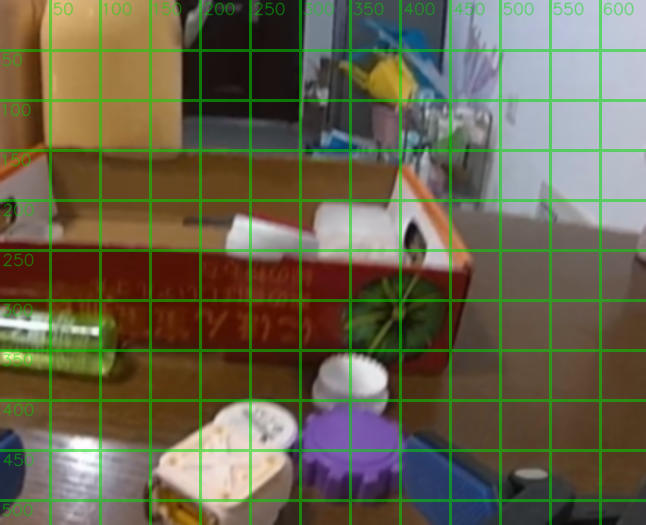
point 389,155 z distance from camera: 2.65 m
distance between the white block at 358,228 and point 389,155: 2.26 m
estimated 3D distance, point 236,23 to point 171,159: 4.34 m
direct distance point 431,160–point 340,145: 0.98 m
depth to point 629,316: 0.47 m
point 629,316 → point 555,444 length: 0.21 m
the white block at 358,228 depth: 0.45 m
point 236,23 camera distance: 4.46 m
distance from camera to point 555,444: 0.31 m
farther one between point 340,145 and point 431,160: point 340,145
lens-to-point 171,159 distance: 0.52 m
